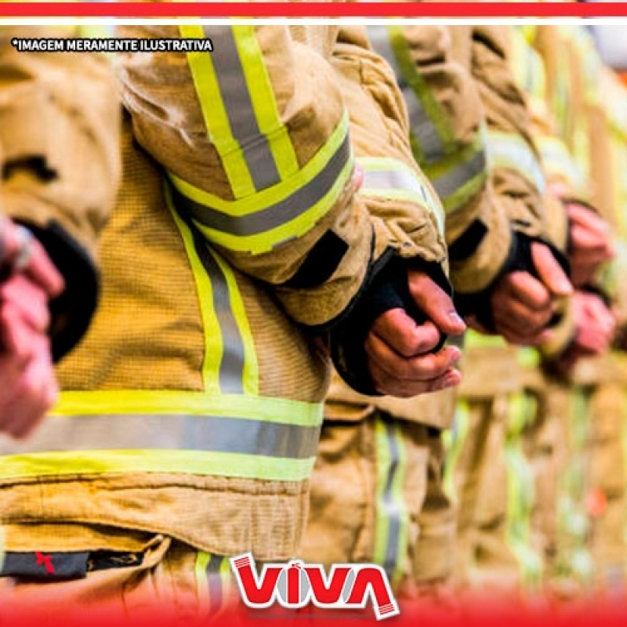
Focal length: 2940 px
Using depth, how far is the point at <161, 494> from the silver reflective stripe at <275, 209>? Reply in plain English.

The distance is about 30 cm.

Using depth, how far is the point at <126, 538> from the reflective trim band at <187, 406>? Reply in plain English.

The distance is about 15 cm.

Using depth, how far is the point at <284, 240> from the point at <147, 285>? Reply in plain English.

The distance is about 14 cm.

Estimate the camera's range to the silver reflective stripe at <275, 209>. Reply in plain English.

It's 285 cm away.

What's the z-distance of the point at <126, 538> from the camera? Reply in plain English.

About 281 cm.

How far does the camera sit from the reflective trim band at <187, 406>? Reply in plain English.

286 cm or so.

